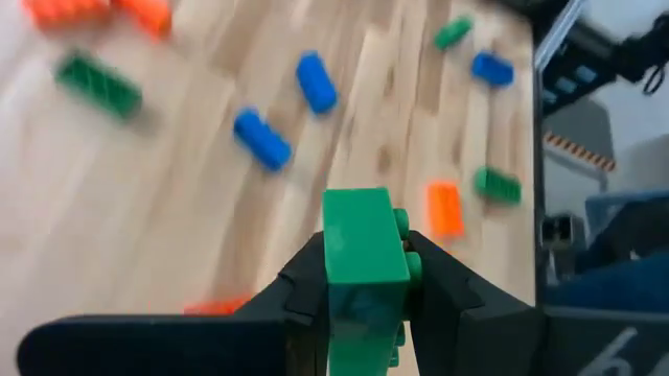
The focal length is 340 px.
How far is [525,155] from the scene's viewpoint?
0.53 meters

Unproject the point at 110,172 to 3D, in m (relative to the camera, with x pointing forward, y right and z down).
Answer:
(0.309, -0.209, -0.017)

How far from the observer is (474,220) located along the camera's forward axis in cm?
45.2

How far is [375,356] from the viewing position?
0.10 metres

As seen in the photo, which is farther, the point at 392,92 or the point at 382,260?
the point at 392,92

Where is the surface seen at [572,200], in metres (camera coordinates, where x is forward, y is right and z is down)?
(1.875, 1.315, 0.050)

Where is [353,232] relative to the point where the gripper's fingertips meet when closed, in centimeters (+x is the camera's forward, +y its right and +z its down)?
(-2.0, -0.6, -0.8)

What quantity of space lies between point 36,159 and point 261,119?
198mm

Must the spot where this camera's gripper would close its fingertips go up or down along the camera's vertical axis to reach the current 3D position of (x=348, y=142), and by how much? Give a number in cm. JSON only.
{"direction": "up", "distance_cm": 7.8}

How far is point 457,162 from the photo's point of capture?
0.47m

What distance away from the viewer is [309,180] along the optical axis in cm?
38.1

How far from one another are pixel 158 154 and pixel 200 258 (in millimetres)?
111

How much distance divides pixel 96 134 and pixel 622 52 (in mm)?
928

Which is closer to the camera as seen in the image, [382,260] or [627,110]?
[382,260]

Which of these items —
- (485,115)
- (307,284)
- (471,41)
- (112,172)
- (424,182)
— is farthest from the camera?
(471,41)

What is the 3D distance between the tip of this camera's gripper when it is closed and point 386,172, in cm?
31.9

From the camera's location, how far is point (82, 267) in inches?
11.04

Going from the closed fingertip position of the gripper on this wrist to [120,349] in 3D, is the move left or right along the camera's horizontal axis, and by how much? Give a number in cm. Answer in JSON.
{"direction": "left", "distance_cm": 3.2}

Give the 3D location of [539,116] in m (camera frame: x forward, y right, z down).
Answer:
(0.573, 0.346, -0.127)

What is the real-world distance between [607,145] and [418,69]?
235.4 cm

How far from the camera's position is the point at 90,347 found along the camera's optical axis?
34mm

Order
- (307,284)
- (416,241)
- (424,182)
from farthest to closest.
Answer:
(424,182)
(416,241)
(307,284)

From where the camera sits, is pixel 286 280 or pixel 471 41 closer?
pixel 286 280

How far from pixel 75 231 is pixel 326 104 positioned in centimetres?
27.0

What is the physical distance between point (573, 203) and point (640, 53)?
1.43m

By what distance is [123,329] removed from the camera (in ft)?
0.11

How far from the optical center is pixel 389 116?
451 mm
